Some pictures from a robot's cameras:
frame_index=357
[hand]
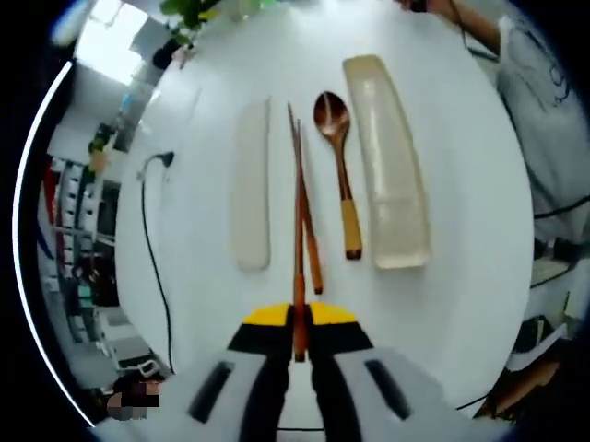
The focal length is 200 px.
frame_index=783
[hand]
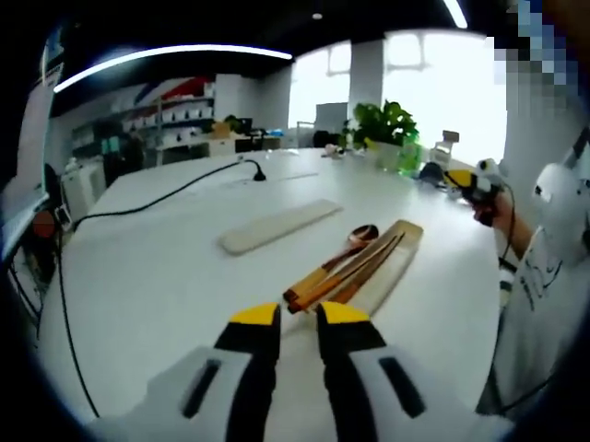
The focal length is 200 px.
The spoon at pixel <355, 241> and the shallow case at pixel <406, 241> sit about 95mm from each other.
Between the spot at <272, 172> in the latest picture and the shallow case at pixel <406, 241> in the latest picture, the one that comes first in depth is the shallow case at pixel <406, 241> in the latest picture.
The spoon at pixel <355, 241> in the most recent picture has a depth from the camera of 259mm.
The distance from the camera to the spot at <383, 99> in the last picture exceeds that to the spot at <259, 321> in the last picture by 2030mm.
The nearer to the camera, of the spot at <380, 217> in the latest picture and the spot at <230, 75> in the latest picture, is the spot at <380, 217> in the latest picture.
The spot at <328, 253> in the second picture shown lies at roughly 247mm from the camera.
